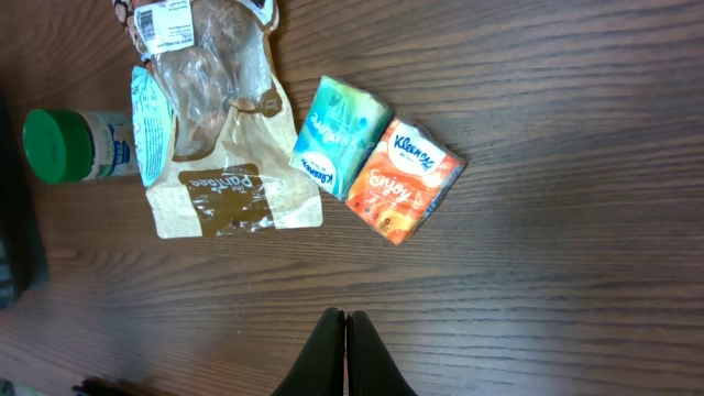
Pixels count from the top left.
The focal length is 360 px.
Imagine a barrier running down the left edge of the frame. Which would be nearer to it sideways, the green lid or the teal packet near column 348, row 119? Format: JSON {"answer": "the green lid"}
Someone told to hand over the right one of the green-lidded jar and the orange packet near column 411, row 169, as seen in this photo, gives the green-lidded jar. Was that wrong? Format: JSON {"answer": "yes"}
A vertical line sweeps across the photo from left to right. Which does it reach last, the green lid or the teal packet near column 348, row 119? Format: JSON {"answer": "the teal packet"}
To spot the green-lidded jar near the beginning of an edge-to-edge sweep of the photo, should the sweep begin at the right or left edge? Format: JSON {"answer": "left"}
